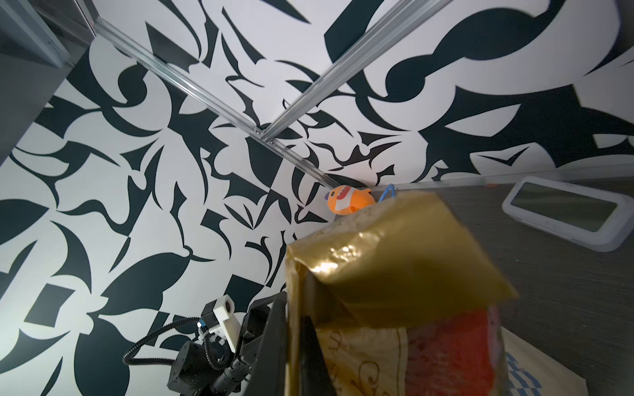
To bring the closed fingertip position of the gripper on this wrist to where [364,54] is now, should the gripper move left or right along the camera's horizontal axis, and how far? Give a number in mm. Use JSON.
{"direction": "right", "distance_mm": 99}

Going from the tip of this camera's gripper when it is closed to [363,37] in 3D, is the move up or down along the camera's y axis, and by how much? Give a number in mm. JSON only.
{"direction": "up", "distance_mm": 294}

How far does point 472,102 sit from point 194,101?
76.8 centimetres

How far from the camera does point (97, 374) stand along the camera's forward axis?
2.051 feet

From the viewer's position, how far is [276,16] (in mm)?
393

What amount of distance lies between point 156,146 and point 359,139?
24.49 inches

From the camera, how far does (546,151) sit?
1.344 ft

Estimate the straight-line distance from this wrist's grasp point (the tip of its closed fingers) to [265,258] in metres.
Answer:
0.799

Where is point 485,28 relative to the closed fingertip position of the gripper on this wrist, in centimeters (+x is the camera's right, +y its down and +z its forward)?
(24.2, -26.3, 20.0)

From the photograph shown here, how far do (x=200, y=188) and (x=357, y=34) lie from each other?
2.051 feet

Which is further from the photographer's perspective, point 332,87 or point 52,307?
point 52,307

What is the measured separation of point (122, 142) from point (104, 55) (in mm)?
236

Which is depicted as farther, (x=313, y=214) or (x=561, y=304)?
(x=313, y=214)

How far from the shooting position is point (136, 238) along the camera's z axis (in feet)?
2.201

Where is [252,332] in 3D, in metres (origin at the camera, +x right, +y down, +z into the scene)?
(-0.095, 0.230, 0.411)

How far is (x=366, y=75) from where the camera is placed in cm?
43.2

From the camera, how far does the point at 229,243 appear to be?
0.800m

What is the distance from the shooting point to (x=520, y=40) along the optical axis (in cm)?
29.0

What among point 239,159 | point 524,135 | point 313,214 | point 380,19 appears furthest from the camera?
point 313,214

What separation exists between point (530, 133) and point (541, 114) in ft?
0.154

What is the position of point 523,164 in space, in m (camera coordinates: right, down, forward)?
(0.454, -0.069, 0.457)

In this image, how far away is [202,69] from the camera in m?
0.629

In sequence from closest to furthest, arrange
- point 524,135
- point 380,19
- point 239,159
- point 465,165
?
1. point 380,19
2. point 524,135
3. point 465,165
4. point 239,159

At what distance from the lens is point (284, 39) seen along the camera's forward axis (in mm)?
429

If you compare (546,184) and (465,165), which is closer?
(546,184)

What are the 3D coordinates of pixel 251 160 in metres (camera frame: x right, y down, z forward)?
(-0.197, -0.140, 0.837)

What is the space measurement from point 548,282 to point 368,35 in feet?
1.557
